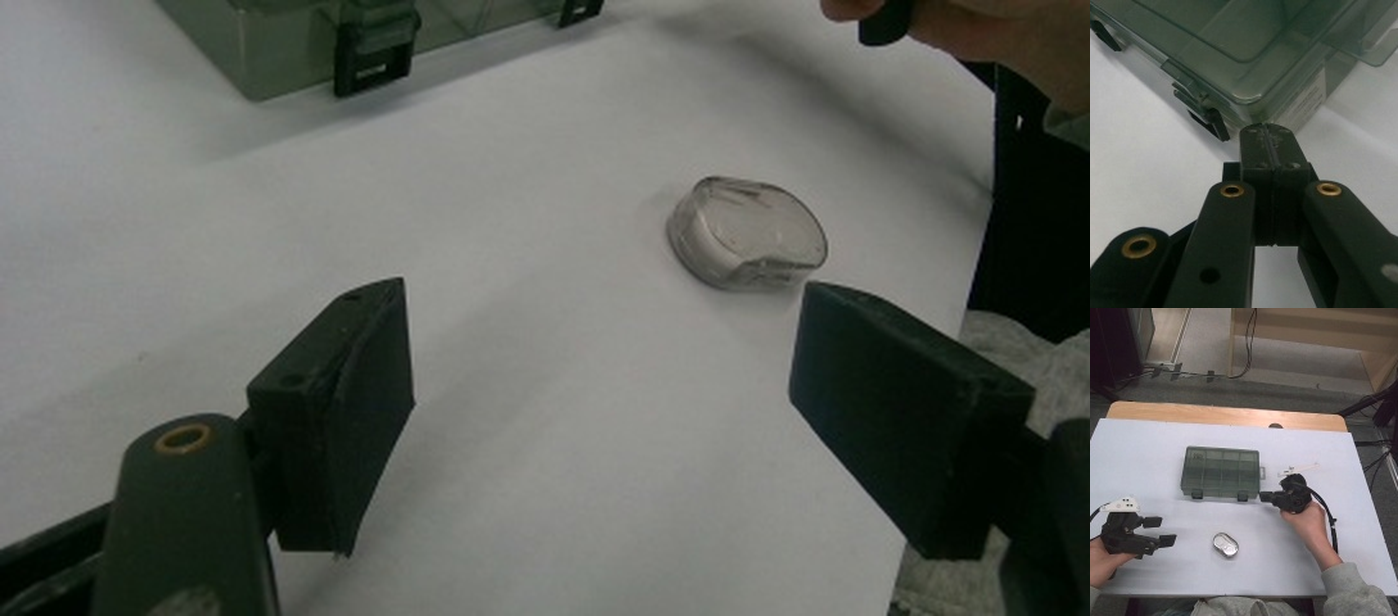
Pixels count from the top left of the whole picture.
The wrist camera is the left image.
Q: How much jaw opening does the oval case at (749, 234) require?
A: Close to 4.4 centimetres.
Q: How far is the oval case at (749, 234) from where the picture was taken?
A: That's 20.0 centimetres.
